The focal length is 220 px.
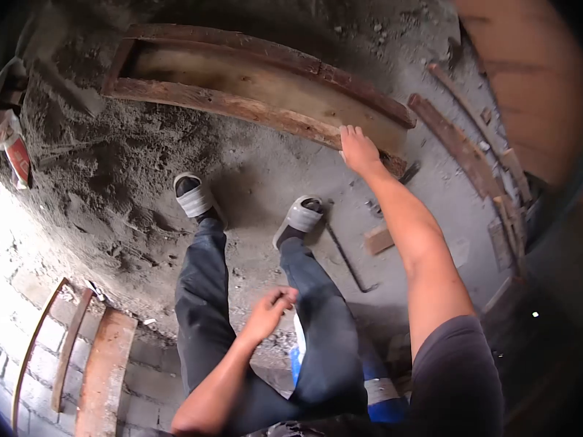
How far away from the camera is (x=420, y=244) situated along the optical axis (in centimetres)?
27.7

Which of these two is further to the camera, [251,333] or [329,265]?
[329,265]

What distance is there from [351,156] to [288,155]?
0.319 metres

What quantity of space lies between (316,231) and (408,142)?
0.553 metres

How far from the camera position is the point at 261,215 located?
0.839m

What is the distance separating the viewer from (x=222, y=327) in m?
0.411

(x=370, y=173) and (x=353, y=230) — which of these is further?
(x=353, y=230)

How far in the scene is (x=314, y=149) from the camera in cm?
76.5

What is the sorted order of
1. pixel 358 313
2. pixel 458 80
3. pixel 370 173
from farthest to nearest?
pixel 358 313 → pixel 458 80 → pixel 370 173

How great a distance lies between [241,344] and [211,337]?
0.070 metres

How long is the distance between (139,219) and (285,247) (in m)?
0.535

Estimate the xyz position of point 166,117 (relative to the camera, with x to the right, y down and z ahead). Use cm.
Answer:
(-38.6, -31.7, 56.7)

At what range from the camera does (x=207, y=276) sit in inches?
20.19

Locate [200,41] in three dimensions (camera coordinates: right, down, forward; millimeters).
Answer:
(-217, -436, 385)

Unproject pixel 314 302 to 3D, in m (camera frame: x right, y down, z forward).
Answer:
(0.059, 0.216, 0.544)

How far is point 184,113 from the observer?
59.4 centimetres

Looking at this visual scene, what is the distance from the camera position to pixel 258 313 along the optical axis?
14.83 inches

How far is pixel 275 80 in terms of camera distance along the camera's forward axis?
49.2cm

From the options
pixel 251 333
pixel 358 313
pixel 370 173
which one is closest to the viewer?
pixel 251 333

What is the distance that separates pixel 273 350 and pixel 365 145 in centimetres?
133.5

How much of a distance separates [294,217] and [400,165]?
0.395m

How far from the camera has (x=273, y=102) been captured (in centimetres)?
51.6

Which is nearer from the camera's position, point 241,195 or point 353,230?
point 241,195
